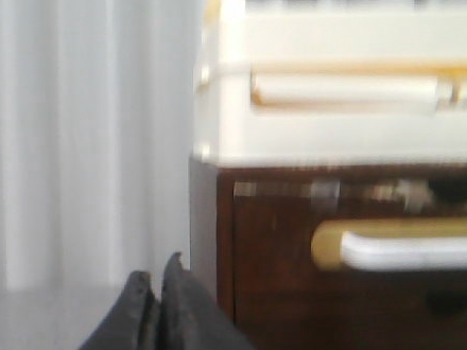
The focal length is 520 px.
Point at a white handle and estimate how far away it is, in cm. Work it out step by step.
Position in the image: (363, 252)
Edges: (421, 270), (422, 238)
Apparent size = sqrt((422 - 421)^2 + (270 - 238)^2) = 32 px
True size ≈ 2.1 cm
Distance from the camera = focal length * true size / apparent size = 520 * 2.1 / 32 = 34.1 cm
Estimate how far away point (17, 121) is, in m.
0.793
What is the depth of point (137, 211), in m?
0.825
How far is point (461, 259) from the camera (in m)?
0.347
